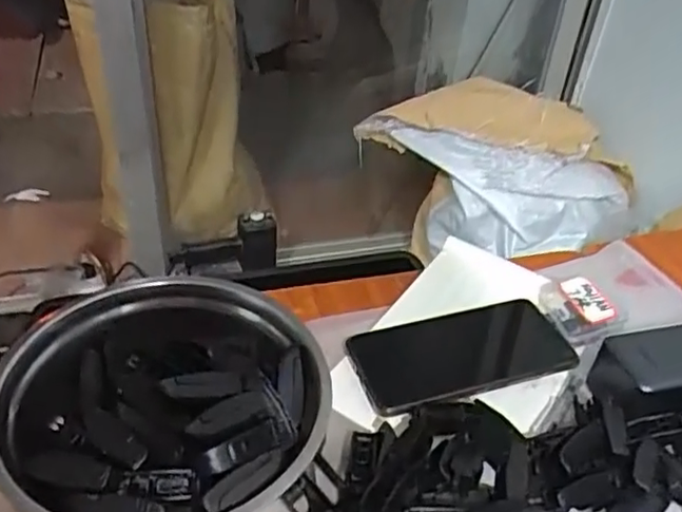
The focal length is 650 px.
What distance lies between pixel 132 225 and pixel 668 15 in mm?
1188

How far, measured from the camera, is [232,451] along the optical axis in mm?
364

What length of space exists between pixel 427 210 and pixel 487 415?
865 mm

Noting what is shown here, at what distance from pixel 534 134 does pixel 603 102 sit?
303 millimetres

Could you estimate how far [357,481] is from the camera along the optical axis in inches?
15.96

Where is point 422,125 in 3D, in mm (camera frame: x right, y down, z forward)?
(146, -236, 1181)

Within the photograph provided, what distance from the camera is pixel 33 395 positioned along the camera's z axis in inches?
16.61

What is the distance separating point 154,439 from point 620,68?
120.9 centimetres

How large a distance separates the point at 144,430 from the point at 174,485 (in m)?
0.038

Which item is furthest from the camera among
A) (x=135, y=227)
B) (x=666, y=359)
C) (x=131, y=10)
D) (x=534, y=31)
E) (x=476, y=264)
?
(x=135, y=227)

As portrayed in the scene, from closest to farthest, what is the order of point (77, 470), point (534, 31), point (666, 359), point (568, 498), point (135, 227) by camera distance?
point (77, 470)
point (568, 498)
point (666, 359)
point (534, 31)
point (135, 227)

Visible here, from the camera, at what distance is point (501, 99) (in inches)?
45.02

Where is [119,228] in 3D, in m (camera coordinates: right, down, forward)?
(-0.525, -0.065, 1.531)

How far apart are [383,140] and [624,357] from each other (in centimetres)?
81.5

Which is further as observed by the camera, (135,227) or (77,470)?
(135,227)

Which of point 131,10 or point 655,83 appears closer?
point 131,10

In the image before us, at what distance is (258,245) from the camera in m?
1.271

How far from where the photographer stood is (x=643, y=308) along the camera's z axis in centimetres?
58.7

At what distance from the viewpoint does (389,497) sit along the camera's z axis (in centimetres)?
37.8

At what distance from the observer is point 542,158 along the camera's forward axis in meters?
1.108

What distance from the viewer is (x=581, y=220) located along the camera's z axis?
1.158 m

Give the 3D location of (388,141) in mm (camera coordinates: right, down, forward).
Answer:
(89, -215, 1235)

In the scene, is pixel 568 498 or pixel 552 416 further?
pixel 552 416
